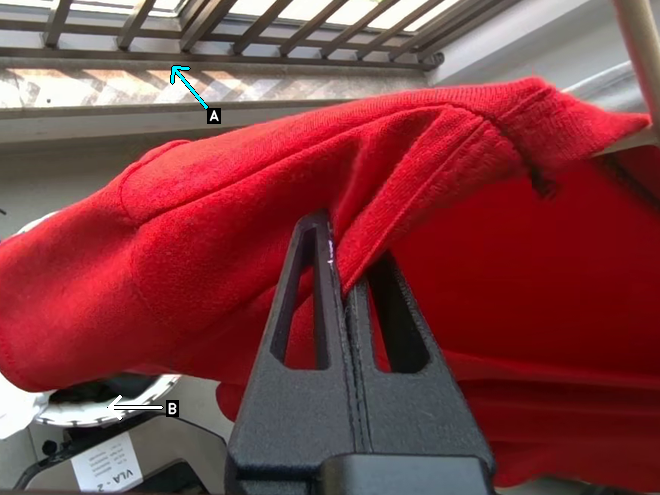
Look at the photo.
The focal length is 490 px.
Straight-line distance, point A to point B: 697mm.
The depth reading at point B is 811mm.
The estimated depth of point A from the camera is 1021mm.
